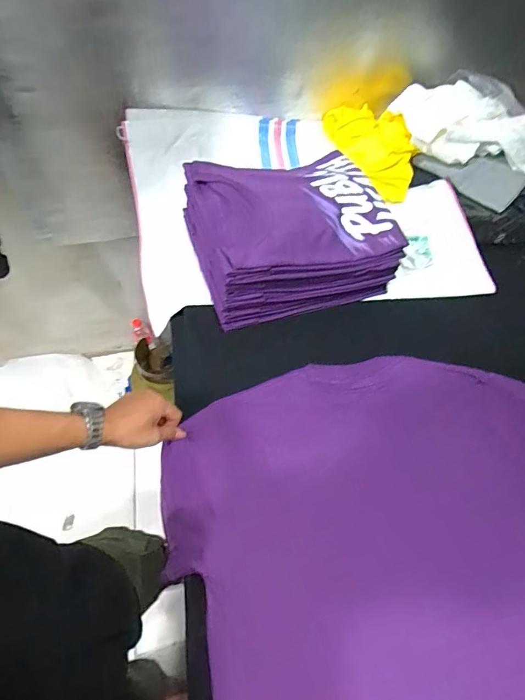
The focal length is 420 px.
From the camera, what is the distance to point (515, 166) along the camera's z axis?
90.5 centimetres

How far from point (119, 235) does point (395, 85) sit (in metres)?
0.803

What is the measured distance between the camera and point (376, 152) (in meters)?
0.933

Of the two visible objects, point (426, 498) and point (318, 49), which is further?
point (318, 49)

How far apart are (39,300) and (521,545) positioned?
4.443 ft

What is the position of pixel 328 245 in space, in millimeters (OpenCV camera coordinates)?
(108, -171, 691)

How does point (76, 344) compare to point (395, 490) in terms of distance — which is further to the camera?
point (76, 344)

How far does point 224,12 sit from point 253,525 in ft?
3.023

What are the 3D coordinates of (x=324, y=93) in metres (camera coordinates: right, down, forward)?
(0.146, -0.599, 0.990)

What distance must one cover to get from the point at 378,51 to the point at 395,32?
1.84 inches

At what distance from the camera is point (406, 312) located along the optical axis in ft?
2.624

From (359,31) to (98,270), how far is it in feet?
2.987

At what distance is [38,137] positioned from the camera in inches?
37.62

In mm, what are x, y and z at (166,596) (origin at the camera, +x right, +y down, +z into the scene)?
(-272, 700, 1202)

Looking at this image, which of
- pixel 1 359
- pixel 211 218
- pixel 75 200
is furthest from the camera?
pixel 1 359

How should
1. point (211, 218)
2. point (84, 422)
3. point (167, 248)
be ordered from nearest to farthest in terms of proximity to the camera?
1. point (84, 422)
2. point (211, 218)
3. point (167, 248)

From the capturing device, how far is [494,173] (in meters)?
0.904

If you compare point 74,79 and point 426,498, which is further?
point 74,79

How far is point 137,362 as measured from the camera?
1.400m

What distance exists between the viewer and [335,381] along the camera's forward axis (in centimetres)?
68.9

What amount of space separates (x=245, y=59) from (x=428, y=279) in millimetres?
603

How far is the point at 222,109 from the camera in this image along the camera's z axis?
95.9 centimetres

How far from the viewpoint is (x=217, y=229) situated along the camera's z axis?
692 millimetres
